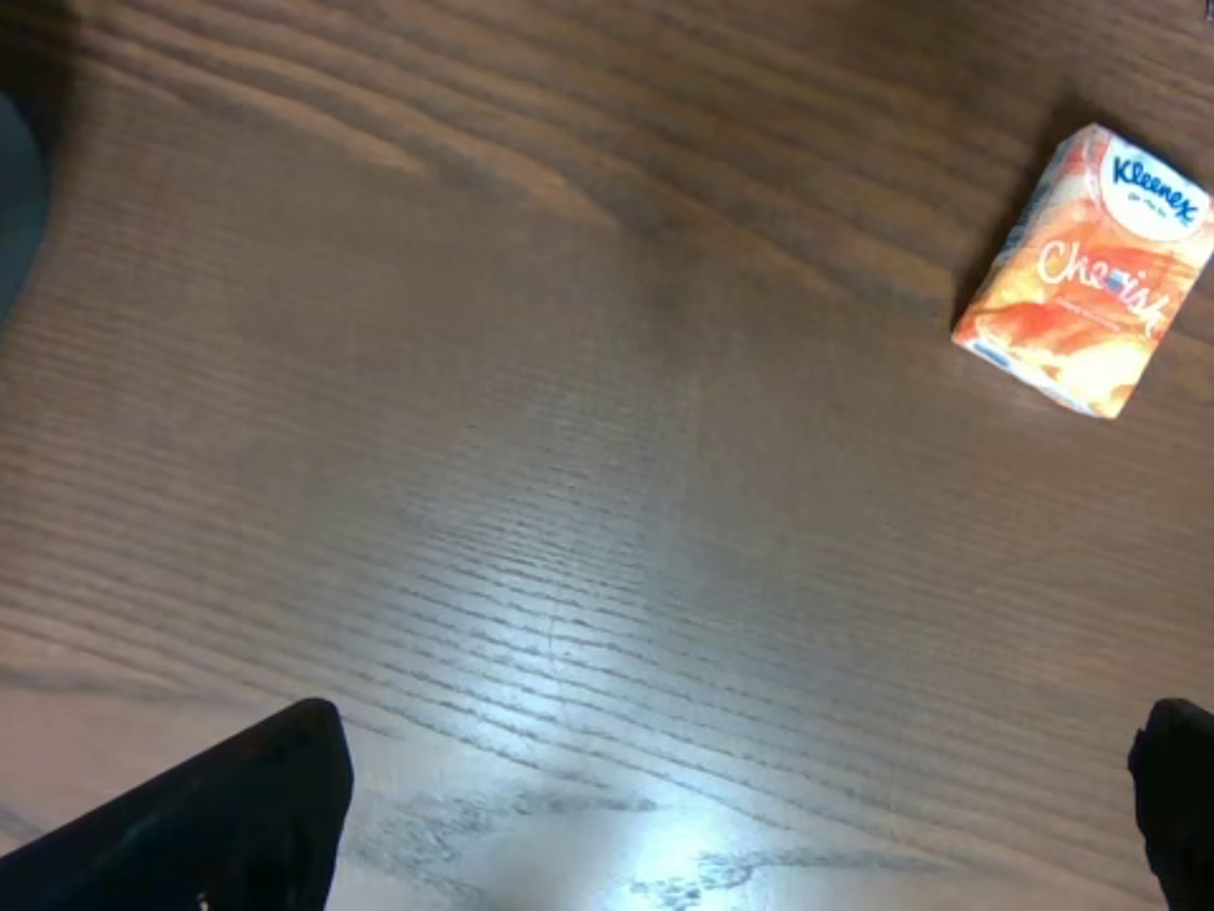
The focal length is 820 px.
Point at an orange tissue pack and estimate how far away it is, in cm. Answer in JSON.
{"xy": [1119, 231], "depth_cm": 24.0}
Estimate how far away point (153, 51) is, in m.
0.244
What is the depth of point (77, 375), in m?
0.250
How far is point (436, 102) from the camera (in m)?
0.252
